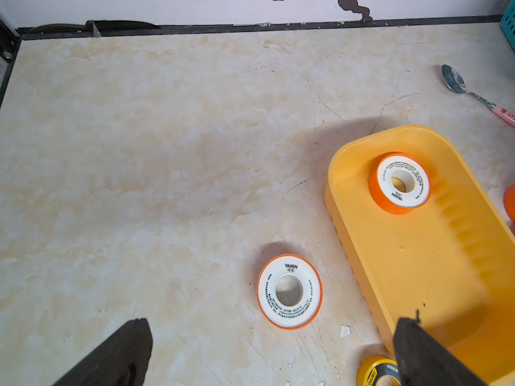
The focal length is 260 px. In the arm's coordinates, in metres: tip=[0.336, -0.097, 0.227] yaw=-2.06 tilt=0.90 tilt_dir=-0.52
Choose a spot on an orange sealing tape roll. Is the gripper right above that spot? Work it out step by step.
Orange sealing tape roll: pixel (400, 182)
Where the gripper would land: (258, 322)
Offset right in the image: about 0.186 m
Offset up in the image: about 0.156 m
Image right, in the arm's axes = (cos(yaw), sin(yaw)) = (cos(-2.06), sin(-2.06)) = (-0.470, -0.883)
Image up, in the arm's axes = (-sin(yaw), cos(yaw)) = (0.883, -0.470)
Move = offset right * image right + offset up * image up = 0.186 * (-0.470, -0.883) + 0.156 * (0.883, -0.470) = (0.050, -0.238) m
Target = tip + move = (0.336, -0.097) + (0.050, -0.238) = (0.386, -0.335) m
Distance to move = sqrt(0.050^2 + (-0.238)^2) = 0.243 m
Lined up (within 0.02 m)? 0.243 >= 0.02, so no
